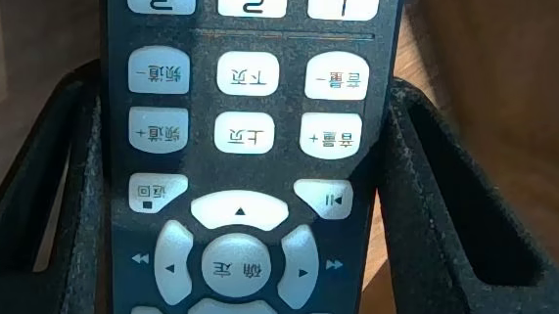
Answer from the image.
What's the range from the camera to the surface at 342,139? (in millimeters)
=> The surface at 342,139 sits about 99 mm away.
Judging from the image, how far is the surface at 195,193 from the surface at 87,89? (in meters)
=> Looks like 0.023 m.
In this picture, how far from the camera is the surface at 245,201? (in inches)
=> It's 4.0 in away.
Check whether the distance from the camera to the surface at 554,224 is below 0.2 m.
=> Yes
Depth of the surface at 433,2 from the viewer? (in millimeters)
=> 172 mm.
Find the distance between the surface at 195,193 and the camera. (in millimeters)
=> 100 mm or so.
